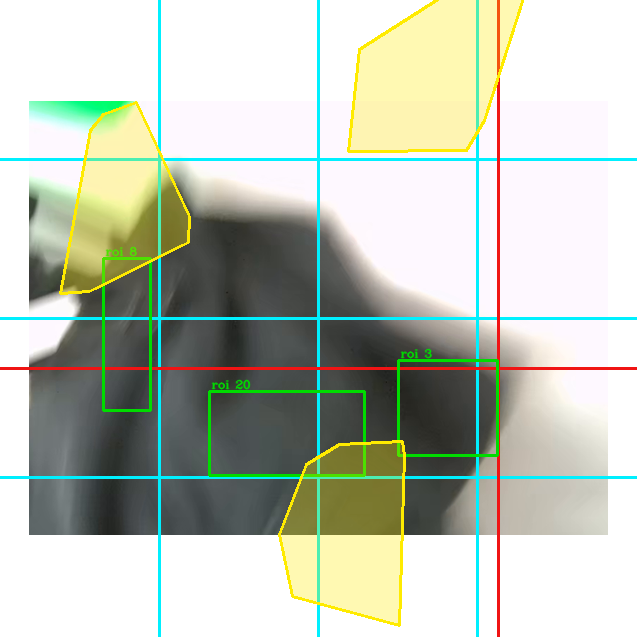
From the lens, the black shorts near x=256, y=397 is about 19.9 cm away.
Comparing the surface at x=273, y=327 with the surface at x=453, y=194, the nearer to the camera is the surface at x=273, y=327.
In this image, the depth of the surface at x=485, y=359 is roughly 22.9 cm.
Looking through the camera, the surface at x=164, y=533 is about 19.2 cm away.
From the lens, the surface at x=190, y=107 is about 38.6 cm away.
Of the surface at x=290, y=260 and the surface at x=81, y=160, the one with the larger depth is the surface at x=81, y=160.
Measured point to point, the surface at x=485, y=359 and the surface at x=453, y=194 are 8.6 cm apart.
